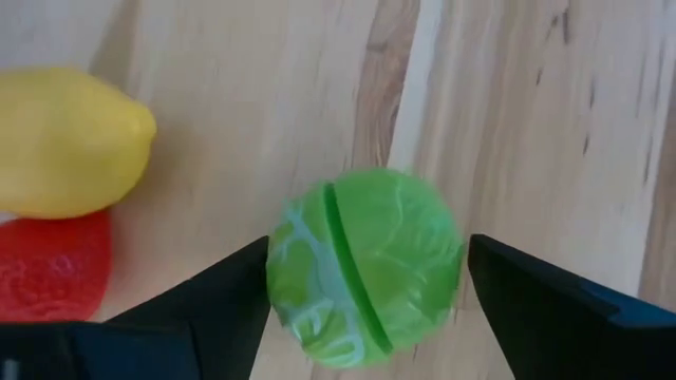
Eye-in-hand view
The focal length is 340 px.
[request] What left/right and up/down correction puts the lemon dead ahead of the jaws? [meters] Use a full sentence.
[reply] Before approaching the lemon, the arm must first move 0.082 meters to the left and 0.037 meters up.
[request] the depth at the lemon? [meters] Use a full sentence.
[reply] The lemon has a depth from the camera of 0.087 meters.
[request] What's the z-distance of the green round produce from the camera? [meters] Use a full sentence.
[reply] From where the picture was taken, the green round produce is about 0.080 meters away.
